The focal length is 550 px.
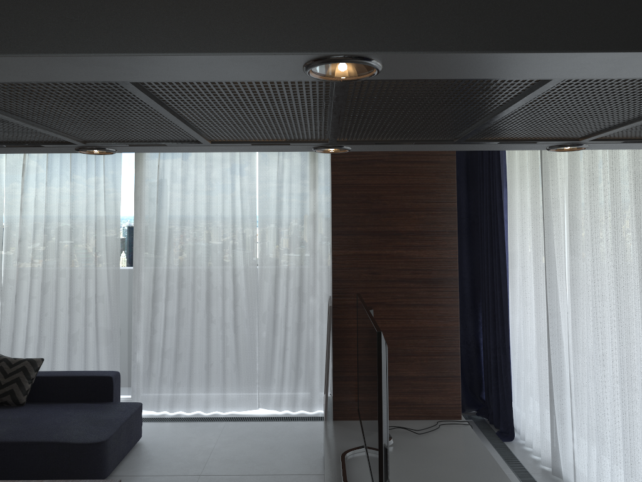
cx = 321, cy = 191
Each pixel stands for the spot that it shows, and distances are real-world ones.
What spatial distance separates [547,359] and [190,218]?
324 centimetres

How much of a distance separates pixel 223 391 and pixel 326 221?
1.81 m

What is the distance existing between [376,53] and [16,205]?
18.7 feet

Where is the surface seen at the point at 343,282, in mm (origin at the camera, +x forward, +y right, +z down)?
(3465, 143, 570)

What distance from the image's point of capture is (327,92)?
457 mm

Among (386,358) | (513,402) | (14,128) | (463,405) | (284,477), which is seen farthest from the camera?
(463,405)

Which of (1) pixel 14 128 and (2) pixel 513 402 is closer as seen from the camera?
(1) pixel 14 128

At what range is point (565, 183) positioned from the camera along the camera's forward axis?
3.56 meters

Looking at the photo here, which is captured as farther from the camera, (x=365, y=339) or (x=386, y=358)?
(x=365, y=339)

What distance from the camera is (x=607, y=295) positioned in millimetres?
3015

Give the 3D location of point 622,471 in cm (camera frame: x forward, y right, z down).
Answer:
(293, 160, 148)

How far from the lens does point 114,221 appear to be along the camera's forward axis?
5.22 meters

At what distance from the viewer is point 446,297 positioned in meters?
3.46

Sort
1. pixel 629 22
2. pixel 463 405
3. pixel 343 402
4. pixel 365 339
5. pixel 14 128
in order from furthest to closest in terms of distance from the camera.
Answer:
pixel 463 405, pixel 343 402, pixel 365 339, pixel 14 128, pixel 629 22

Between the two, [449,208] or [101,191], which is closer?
[449,208]

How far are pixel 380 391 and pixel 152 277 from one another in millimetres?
3520

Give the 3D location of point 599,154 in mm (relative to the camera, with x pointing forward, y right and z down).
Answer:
(3128, 1570, -211)

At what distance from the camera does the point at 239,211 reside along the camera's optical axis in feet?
17.1

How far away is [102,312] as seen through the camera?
517 cm

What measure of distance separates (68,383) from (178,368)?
95 centimetres

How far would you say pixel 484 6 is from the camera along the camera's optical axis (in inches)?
13.6

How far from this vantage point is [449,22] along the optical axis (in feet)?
1.13

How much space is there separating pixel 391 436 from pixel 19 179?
4199mm
